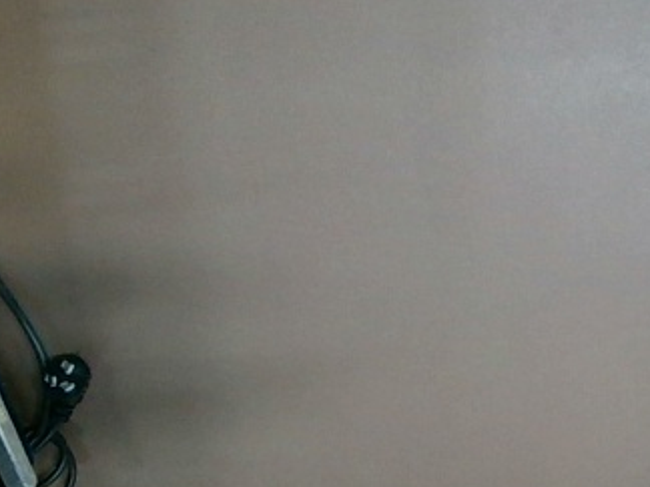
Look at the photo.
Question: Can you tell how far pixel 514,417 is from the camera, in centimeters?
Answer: 60.0 cm

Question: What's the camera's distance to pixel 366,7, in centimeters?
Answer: 56.7 cm

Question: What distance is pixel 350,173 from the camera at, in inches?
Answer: 23.0 in

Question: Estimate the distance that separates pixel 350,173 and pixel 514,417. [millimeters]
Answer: 232 mm

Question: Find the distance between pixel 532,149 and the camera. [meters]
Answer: 0.567 m

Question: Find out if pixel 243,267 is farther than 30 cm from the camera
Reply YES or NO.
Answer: YES

